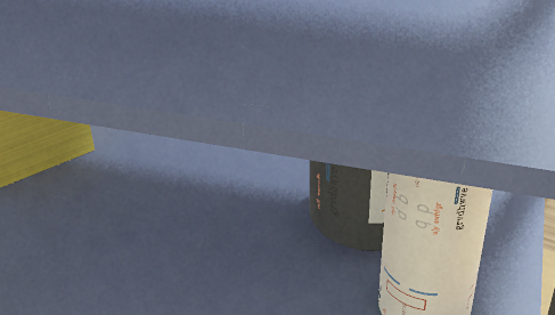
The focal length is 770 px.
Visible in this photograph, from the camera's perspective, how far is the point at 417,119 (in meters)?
0.318

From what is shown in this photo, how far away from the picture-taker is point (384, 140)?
30.7 centimetres

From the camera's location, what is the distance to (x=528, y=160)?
294mm

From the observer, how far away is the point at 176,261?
488 mm

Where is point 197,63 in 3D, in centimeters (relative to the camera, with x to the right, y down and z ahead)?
(-3.7, -4.4, 36.0)

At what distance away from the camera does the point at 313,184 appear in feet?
1.588

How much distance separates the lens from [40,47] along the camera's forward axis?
0.375 meters

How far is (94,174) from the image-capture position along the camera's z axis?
562 mm

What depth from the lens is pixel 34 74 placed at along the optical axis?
0.355m

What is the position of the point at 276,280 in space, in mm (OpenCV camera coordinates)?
(-1, 75, 473)

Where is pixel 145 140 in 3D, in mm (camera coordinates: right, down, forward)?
(-101, -13, 593)

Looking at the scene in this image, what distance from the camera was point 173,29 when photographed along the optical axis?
38.7 centimetres
